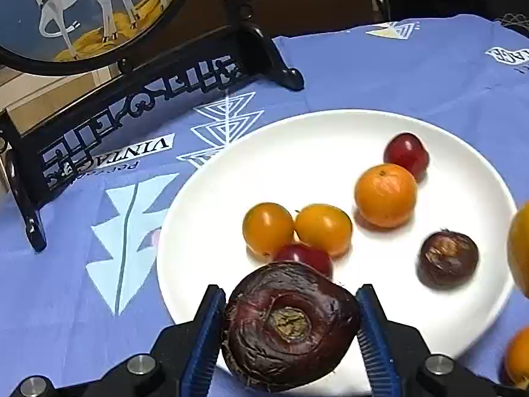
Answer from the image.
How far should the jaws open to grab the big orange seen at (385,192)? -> 1.7 in
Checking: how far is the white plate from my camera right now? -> 13.2 in
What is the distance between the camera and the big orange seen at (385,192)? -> 9.6 in
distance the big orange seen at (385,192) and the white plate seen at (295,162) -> 4.4 in
